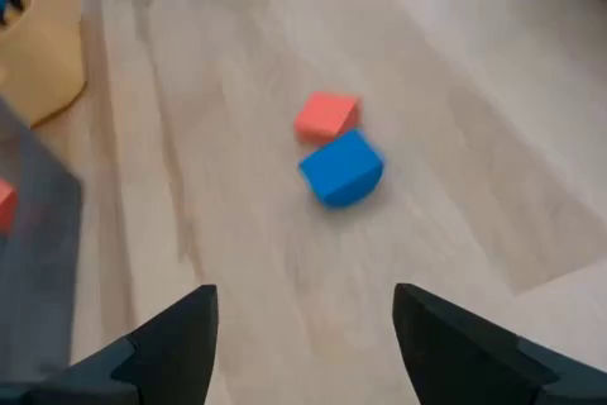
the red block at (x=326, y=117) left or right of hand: right
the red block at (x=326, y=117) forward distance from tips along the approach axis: 15.7 centimeters
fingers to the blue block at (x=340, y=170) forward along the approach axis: 11.8 centimeters
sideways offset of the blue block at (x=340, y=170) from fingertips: right 3.0 centimeters
